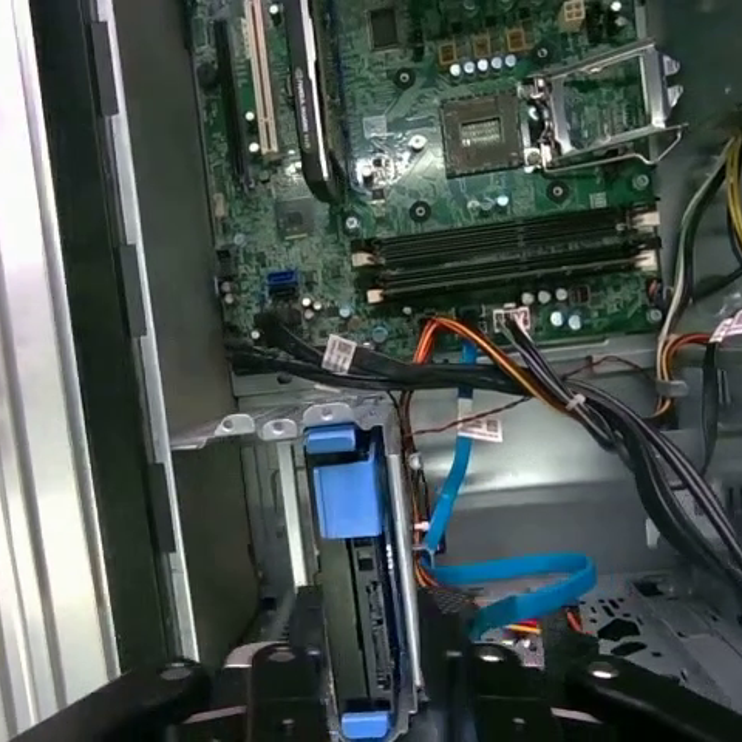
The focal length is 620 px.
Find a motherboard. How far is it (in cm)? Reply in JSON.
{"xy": [402, 176], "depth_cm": 34.8}
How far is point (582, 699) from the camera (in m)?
0.10
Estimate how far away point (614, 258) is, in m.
0.33
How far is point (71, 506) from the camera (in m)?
0.41
